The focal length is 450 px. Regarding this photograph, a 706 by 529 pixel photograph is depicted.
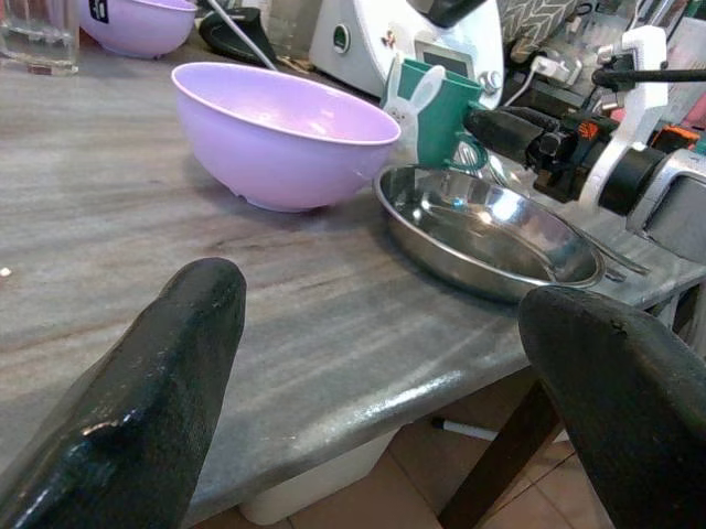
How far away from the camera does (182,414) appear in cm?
6.7

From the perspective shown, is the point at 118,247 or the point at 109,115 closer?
the point at 118,247

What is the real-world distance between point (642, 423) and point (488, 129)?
0.311 metres

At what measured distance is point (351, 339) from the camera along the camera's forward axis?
20.8 cm

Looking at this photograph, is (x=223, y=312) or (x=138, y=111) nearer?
(x=223, y=312)

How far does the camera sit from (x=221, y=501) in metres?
0.138

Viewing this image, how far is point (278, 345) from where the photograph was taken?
192 millimetres

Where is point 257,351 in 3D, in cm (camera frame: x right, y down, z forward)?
(-4.1, 3.6, 18.6)

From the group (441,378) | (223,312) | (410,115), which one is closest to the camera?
(223,312)

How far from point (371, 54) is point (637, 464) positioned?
612mm

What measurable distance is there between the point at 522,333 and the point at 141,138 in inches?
12.63

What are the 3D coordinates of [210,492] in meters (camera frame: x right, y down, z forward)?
(-0.045, 0.069, 0.136)

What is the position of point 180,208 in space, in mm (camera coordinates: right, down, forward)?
(-103, -32, 262)

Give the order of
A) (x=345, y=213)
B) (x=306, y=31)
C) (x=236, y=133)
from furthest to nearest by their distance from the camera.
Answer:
(x=306, y=31) → (x=345, y=213) → (x=236, y=133)

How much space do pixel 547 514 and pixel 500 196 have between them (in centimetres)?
90.4

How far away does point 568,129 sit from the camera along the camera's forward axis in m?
0.302

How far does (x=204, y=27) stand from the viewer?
0.618 meters

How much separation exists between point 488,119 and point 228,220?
0.694 ft

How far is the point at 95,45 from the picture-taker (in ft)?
1.671

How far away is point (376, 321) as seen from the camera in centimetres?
22.5

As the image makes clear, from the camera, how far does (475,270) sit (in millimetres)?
247

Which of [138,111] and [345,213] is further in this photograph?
[138,111]

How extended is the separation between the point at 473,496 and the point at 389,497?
17.9 centimetres
